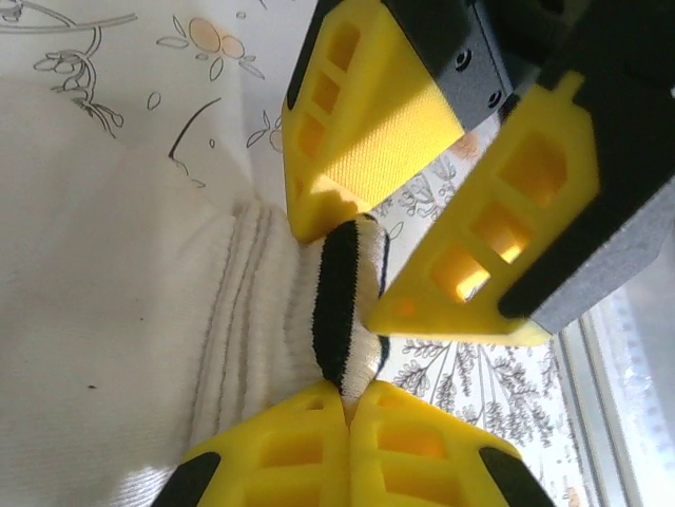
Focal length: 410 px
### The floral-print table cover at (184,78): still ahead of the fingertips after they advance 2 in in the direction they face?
Yes.

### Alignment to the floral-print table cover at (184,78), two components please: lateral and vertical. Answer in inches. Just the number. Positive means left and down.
[2.0, -2.6]

